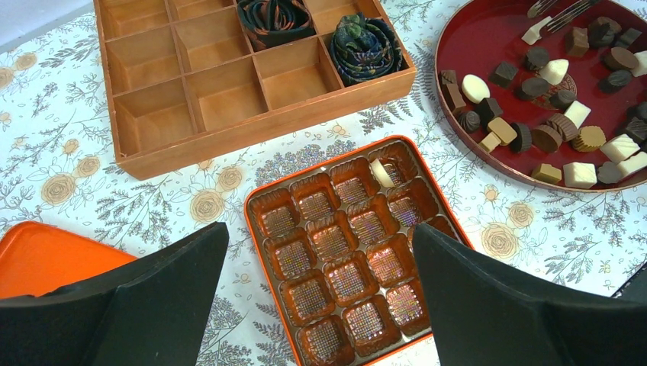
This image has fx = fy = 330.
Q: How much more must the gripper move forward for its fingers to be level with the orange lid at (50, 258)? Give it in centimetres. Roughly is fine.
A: Roughly 8 centimetres.
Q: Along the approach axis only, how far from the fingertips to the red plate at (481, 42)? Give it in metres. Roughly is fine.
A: 0.35 metres forward.
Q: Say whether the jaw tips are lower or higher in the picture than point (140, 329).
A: The jaw tips are higher in the picture.
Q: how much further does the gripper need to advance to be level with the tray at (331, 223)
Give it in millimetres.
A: 110 millimetres or so.
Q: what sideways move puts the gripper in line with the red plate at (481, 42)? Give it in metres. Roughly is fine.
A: Roughly 0.22 metres right for the red plate at (481, 42).
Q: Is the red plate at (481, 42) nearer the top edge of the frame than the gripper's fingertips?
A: Yes.
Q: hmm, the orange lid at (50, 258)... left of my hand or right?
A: Confirmed: left.
